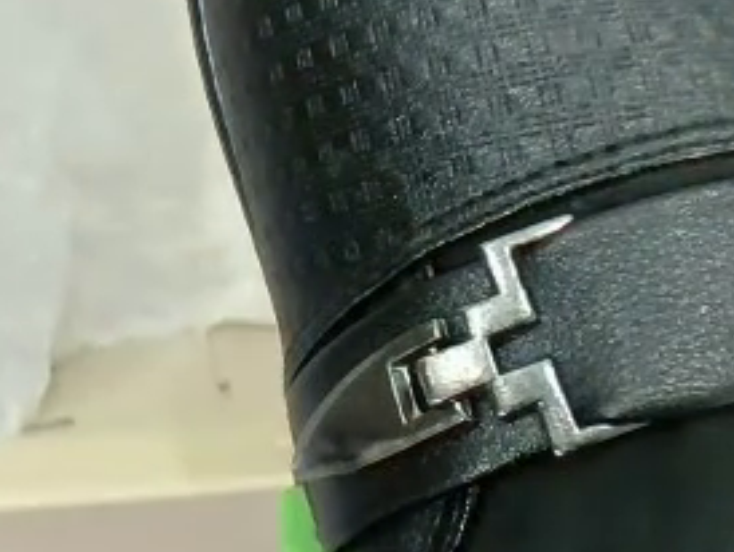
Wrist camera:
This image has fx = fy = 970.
Point (x=381, y=435) has a depth from the camera of 4.2 inches.
From where the picture was taken, point (x=529, y=215) is about 4.0 inches away.
Between point (x=531, y=322) and point (x=119, y=263), the one that comes first in depth is point (x=531, y=322).
Point (x=103, y=143) lies at roughly 13.1 inches from the camera.
